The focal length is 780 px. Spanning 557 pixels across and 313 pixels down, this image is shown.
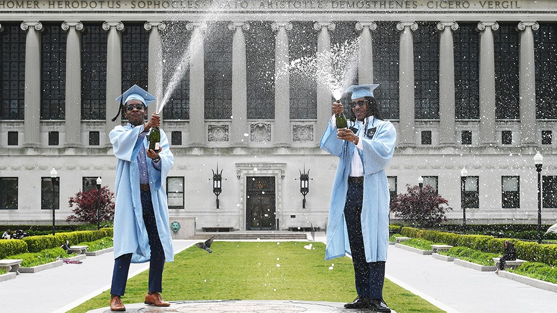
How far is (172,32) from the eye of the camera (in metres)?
68.1

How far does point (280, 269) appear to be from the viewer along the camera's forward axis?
84.9ft

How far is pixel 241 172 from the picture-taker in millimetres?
66000

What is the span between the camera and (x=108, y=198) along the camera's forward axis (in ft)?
191

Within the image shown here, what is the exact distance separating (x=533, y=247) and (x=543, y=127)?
149 ft

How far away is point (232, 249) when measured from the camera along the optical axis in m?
40.7

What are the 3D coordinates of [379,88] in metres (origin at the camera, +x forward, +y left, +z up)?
(68.75, -8.90, 6.01)

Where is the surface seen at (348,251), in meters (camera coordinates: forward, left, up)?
(10.45, -0.94, -1.28)

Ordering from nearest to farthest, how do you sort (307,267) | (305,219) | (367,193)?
(367,193), (307,267), (305,219)

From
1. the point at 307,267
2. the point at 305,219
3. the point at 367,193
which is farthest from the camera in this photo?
the point at 305,219

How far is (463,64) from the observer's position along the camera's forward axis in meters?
69.5

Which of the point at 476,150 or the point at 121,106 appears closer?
the point at 121,106

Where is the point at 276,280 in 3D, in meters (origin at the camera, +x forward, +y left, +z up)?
(21.09, 0.06, -3.36)

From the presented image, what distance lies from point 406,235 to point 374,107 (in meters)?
38.8

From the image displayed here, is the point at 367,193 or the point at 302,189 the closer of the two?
the point at 367,193

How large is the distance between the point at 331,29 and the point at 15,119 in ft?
94.4

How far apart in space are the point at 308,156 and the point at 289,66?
331 inches

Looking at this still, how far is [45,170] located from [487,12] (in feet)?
132

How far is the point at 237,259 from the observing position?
104 feet

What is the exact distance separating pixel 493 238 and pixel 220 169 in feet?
123

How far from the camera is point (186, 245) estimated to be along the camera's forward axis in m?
44.8

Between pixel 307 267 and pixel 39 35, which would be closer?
pixel 307 267

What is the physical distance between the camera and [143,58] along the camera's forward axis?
69125mm
